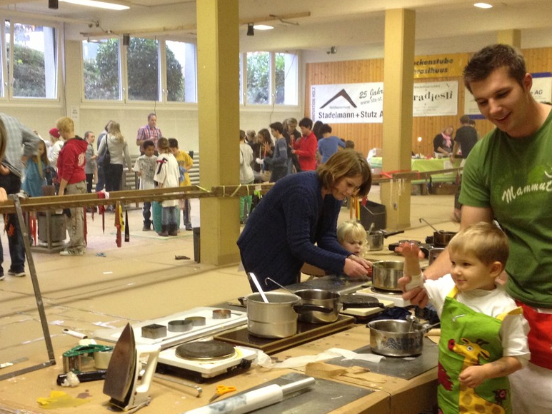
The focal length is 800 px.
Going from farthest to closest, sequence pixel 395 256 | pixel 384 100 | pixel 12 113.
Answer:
1. pixel 12 113
2. pixel 384 100
3. pixel 395 256

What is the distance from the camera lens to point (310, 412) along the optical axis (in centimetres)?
205

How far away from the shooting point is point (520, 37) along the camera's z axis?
16316 millimetres

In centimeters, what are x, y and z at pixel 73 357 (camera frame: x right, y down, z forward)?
(-60, 45, 234)

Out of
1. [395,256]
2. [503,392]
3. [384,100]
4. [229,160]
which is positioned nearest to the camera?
[503,392]

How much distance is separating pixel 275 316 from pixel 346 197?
4.01ft

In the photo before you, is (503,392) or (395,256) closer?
(503,392)

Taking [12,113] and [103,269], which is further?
[12,113]

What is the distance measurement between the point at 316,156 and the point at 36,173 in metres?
5.49

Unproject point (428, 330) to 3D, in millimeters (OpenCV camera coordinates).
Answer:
(553, 450, 2929)

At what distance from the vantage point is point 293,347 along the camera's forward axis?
269cm

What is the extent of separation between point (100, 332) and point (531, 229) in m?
1.42

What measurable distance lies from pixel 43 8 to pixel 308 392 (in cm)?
1475

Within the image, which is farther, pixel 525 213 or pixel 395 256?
pixel 395 256

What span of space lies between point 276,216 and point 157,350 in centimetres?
167

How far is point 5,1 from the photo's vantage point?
35.7ft

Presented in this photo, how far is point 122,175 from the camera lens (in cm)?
1297

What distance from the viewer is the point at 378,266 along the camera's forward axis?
3619mm

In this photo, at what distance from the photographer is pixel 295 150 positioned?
1331 cm

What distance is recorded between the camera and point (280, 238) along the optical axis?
3.80 meters

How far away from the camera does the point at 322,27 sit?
17059mm

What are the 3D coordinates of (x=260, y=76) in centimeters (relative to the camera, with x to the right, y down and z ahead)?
(-43, -351, 2173)

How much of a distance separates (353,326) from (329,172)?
2.89 ft
